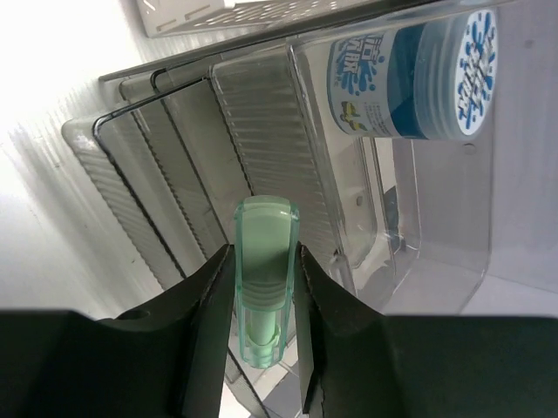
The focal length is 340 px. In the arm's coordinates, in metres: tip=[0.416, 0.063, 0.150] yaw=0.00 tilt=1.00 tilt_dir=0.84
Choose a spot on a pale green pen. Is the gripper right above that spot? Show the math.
Pale green pen: at (266, 252)
Where the gripper would land: (264, 252)
Error right in the image ≈ -0.008 m
Error up in the image ≈ 0.004 m
Image right, in the arm's axes = (cos(yaw), sin(yaw)) = (cos(0.00), sin(0.00)) = (1.000, 0.000)
Image up, in the arm's axes = (-sin(yaw), cos(yaw)) = (0.000, 1.000)
Move = error right × image right + error up × image up = -0.008 × (1.000, 0.000) + 0.004 × (0.000, 1.000) = (-0.008, 0.004) m
New position = tip + move = (0.416, 0.063) + (-0.008, 0.004) = (0.408, 0.067) m
Length of the move = √((-0.008)² + 0.004²) = 0.009 m
Lined up (within 0.02 m)? 0.009 < 0.02, so yes
